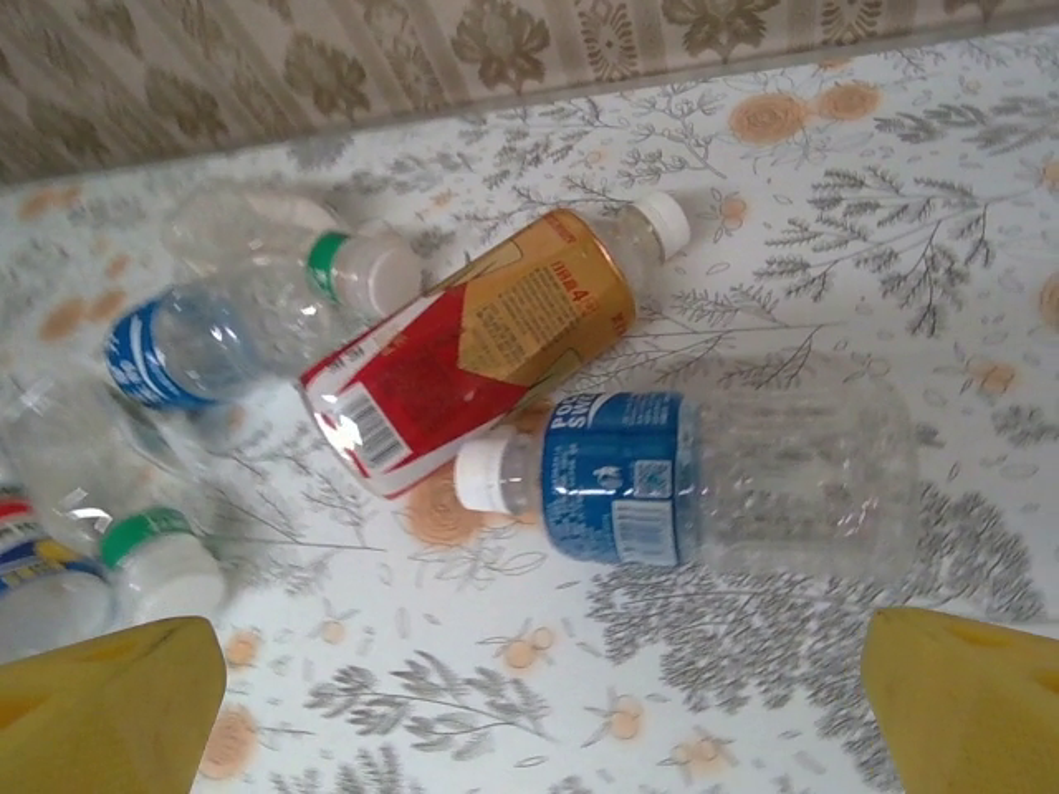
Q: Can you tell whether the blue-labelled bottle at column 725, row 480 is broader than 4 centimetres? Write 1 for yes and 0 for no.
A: 1
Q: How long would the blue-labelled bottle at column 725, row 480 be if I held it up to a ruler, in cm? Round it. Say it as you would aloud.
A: eighteen centimetres
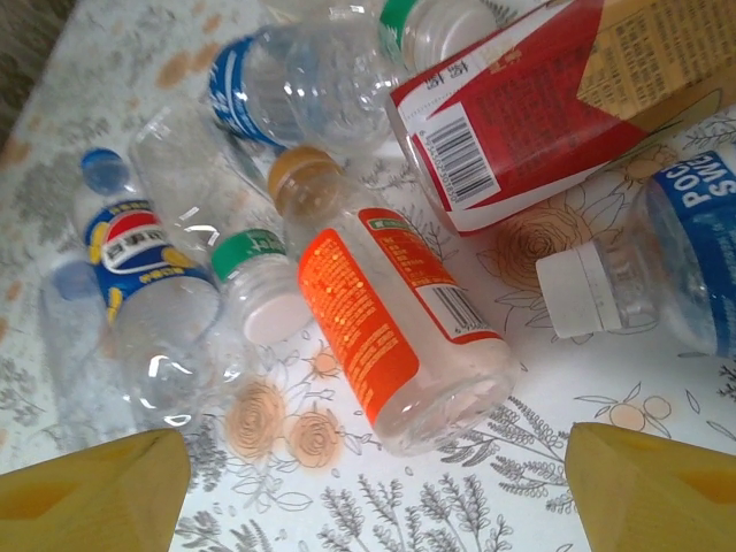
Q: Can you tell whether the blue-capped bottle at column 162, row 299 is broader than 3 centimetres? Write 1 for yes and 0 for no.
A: 1
